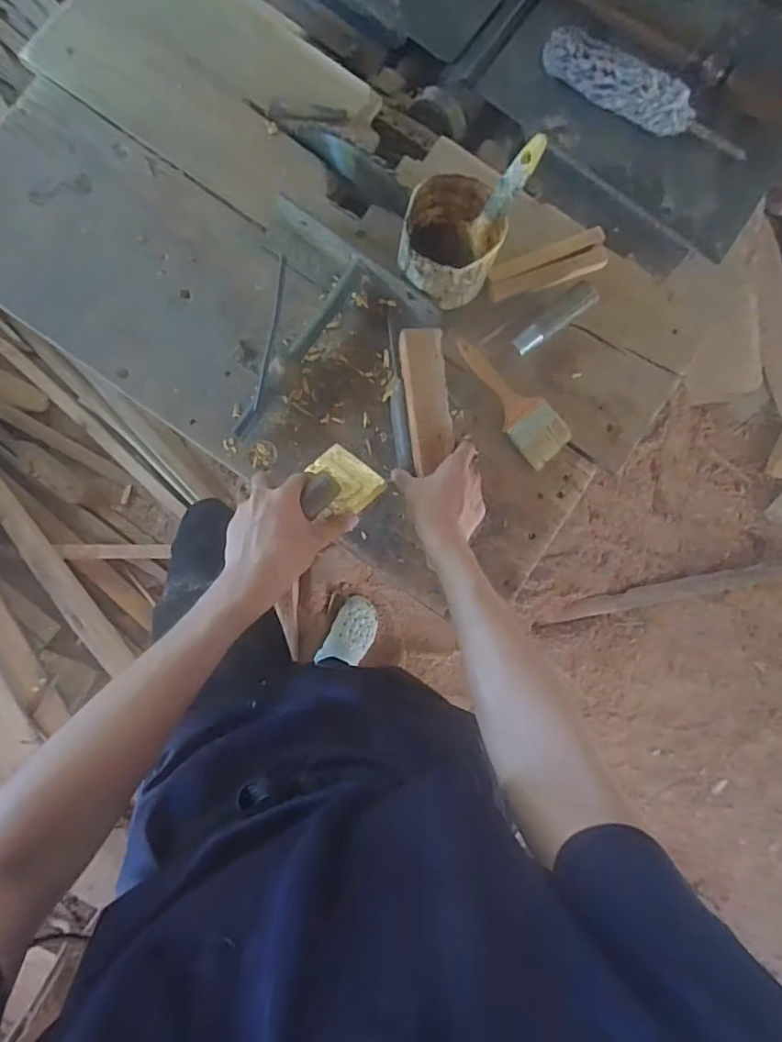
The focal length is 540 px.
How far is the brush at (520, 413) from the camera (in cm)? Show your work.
Opposite edges: (456, 339), (556, 455)
Actual size parallel to the image plane ≈ 19.9 cm
Size in the image = √((556 − 456)² + (455 − 339)²) = 153 px
Distance from the camera = focal length × actual size / size in the image = 540 × 19.9 / 153 = 70.2 cm
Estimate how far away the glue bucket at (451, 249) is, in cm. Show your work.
Opposite edges: (450, 173), (450, 310)
Actual size parallel to the image plane ≈ 16.4 cm
Size in the image = 310 − 173 = 137 px
Distance from the camera = focal length × actual size / size in the image = 540 × 16.4 / 137 = 64.6 cm
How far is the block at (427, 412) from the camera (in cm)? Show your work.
Opposite edges: (413, 328), (431, 473)
Actual size parallel to the image plane ≈ 17.3 cm
Size in the image = √((431 − 413)² + (473 − 328)²) = 146 px
Distance from the camera = focal length × actual size / size in the image = 540 × 17.3 / 146 = 64.0 cm
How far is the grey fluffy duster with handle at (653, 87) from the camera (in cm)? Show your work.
Opposite edges: (541, 49), (745, 155)
Actual size parallel to the image plane ≈ 33.2 cm
Size in the image = √((745 − 541)² + (155 − 49)²) = 230 px
Distance from the camera = focal length × actual size / size in the image = 540 × 33.2 / 230 = 77.9 cm
